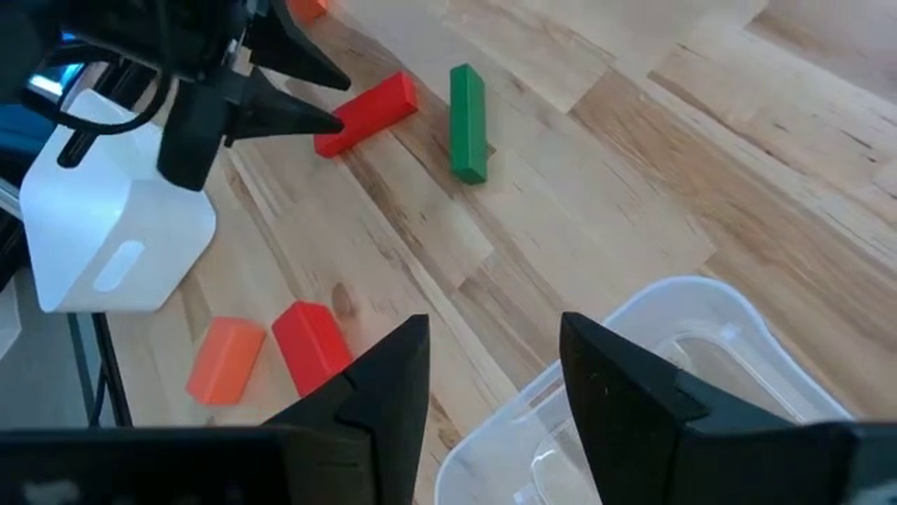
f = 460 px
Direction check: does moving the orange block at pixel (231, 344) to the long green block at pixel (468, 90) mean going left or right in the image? right
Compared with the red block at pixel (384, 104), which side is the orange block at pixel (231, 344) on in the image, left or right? left
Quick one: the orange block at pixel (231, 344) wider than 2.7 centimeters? Yes
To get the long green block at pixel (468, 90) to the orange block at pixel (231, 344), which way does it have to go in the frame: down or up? down
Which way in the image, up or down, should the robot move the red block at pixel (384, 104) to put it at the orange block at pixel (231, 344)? down
